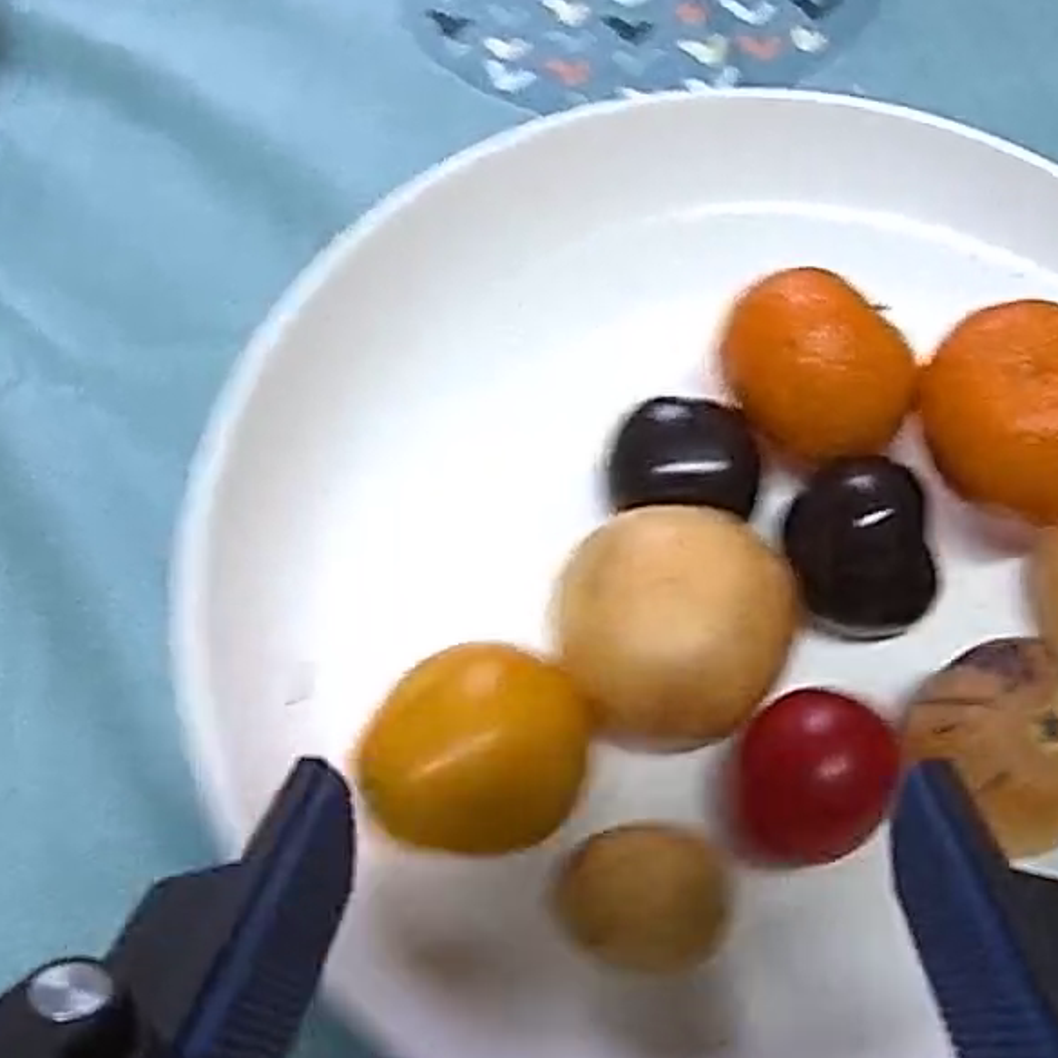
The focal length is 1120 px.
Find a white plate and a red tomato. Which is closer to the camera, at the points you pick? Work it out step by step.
White plate: pixel (392, 490), depth ≈ 23.4 cm
Red tomato: pixel (814, 767), depth ≈ 18.4 cm
Comparison: 18.4 < 23.4
Closer to the camera: red tomato
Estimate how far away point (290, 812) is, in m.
0.105
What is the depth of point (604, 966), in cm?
18.7
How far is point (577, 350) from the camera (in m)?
0.257
